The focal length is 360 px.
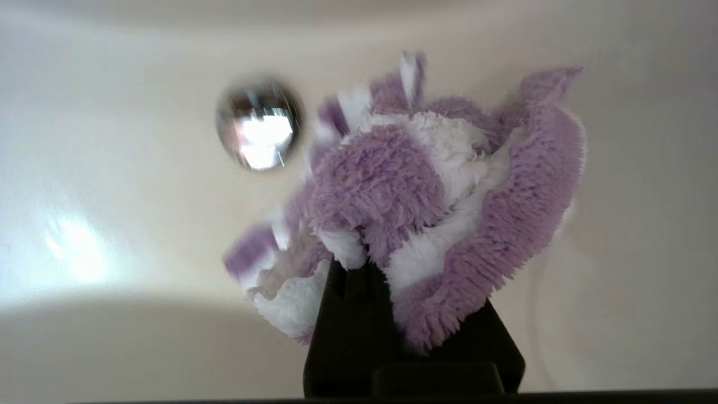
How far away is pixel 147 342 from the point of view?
31.1 cm

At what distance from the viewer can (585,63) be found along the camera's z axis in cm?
19.3

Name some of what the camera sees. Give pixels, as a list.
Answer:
- towel (432, 185)
- drain plug (259, 123)

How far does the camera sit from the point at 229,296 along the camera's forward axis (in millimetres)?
275

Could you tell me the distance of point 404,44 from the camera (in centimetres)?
21.8
